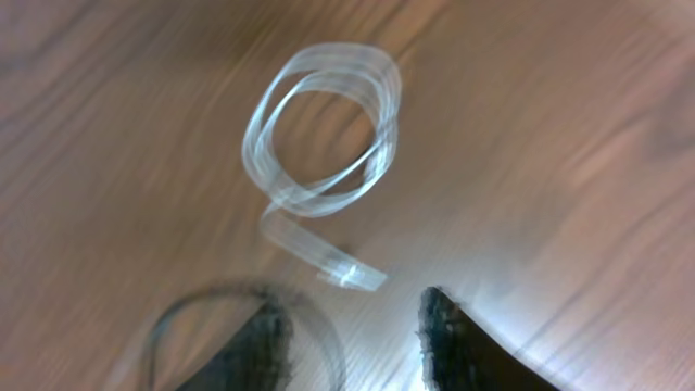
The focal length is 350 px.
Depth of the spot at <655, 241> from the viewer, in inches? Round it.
~12 inches
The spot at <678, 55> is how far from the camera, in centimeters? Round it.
~29 centimeters
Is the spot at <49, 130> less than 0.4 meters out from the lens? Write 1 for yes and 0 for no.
1
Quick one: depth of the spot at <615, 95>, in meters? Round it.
~0.29 meters
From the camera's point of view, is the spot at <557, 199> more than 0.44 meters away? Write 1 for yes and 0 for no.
0
